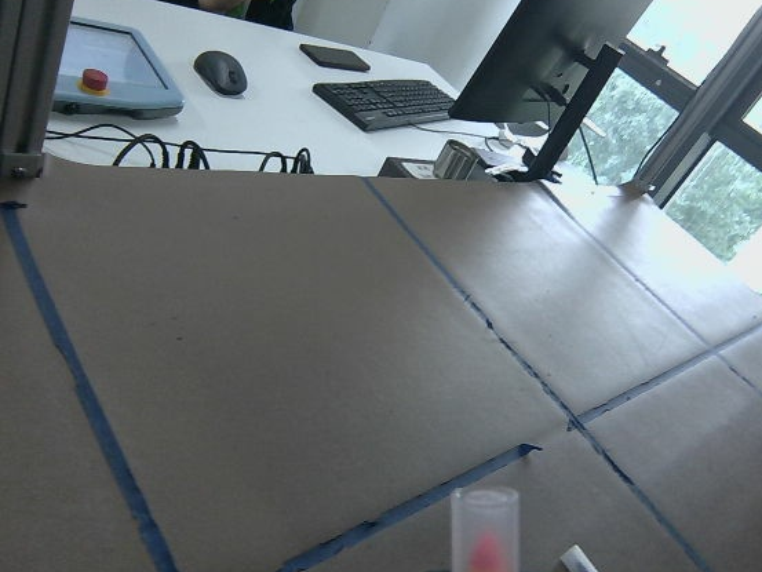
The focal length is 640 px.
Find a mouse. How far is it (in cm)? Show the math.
Pixel: (222, 72)
Edges: (202, 52), (242, 92)
Apparent span = √((242 − 202)² + (92 − 52)²) = 57 px
True span ≈ 9.2 cm
Depth = focal length × true span / apparent span = 640 × 9.2 / 57 = 103.3 cm
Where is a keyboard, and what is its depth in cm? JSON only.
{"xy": [372, 104], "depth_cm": 127.0}
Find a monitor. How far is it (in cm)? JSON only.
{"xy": [583, 3], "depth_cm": 108.1}
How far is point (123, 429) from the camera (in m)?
0.390
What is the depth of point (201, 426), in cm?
41.8
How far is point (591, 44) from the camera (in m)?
1.215
